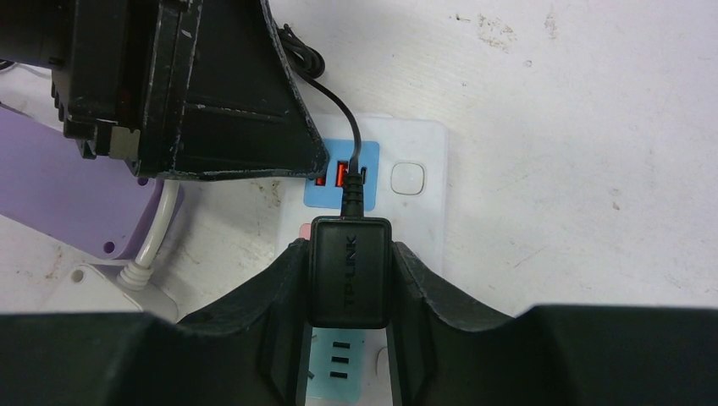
What's the actual width across the black plug @ (350, 243)?
Answer: 2.5 centimetres
Give me the direct distance from the black plug @ (350, 243) to the power strip @ (405, 144).
Answer: 7.3 centimetres
Need the closer of the black plug @ (350, 243) and the power strip @ (405, 144) to the camera.
Answer: the black plug
